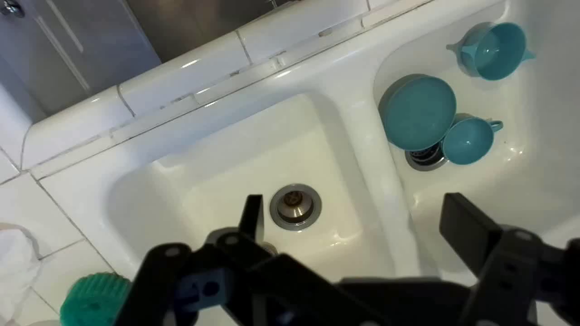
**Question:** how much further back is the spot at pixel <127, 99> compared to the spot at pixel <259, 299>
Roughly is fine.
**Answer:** 31 cm

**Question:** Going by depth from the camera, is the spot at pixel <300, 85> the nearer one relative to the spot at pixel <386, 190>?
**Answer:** yes

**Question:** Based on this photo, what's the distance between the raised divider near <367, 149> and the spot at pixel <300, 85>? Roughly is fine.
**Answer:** 15 cm

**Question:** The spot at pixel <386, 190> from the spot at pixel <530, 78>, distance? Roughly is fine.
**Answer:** 39 cm

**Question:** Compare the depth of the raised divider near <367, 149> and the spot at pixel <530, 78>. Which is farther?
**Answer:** the spot at pixel <530, 78>

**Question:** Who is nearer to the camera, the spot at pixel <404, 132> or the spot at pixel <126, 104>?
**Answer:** the spot at pixel <126, 104>

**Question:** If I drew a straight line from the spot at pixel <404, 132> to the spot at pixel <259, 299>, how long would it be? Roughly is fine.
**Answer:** 62 cm

